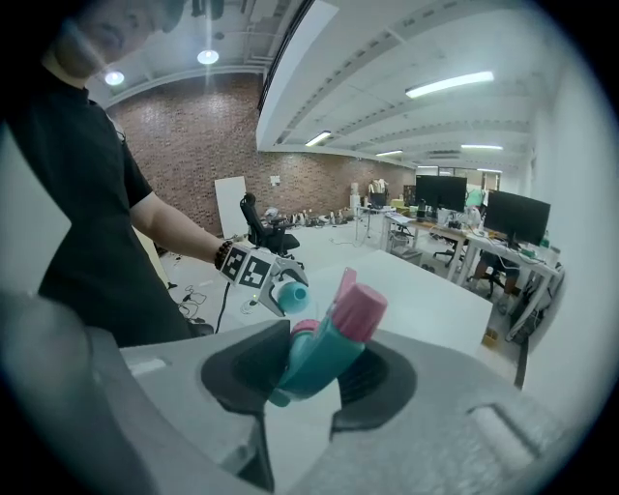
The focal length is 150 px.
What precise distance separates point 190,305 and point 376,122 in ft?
16.00

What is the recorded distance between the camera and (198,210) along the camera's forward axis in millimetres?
3675

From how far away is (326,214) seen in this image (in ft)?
18.14

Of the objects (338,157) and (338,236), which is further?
(338,157)

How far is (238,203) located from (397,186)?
7238 millimetres

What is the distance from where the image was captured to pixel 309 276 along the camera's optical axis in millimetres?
604

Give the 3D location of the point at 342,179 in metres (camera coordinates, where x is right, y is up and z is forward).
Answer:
(1.247, 2.714, 5.341)

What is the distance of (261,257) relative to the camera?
25.0 centimetres

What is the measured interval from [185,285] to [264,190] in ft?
11.57

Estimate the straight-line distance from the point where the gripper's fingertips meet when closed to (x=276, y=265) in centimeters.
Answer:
21.2

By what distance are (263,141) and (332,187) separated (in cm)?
295.0

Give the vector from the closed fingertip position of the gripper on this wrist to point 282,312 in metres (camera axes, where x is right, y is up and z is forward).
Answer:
(-0.061, -0.103, 0.227)

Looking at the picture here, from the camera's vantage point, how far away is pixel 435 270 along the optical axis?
70.57 inches

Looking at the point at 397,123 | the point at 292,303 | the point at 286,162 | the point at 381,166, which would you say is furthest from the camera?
the point at 381,166

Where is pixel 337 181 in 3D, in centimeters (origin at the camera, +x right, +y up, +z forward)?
(100.0, 258.7, 527.5)

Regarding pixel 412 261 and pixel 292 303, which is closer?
pixel 292 303

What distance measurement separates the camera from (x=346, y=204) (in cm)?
576.4

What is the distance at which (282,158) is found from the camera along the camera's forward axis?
425.9 centimetres

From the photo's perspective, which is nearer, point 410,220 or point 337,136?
point 410,220

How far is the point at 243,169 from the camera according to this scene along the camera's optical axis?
153.51 inches

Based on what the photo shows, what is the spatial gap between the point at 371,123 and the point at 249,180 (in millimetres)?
3729

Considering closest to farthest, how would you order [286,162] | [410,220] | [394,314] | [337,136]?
[394,314] → [410,220] → [337,136] → [286,162]

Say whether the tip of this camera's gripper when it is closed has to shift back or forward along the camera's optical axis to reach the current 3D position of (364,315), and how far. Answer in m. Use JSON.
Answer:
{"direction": "back", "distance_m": 0.043}

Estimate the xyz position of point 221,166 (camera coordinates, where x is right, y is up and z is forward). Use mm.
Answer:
(-2647, 2435, 3619)

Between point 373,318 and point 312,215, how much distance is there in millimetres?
5397

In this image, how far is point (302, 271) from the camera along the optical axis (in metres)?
0.36

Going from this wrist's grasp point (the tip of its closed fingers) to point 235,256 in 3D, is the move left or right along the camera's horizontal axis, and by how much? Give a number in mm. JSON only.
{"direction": "left", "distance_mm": 126}
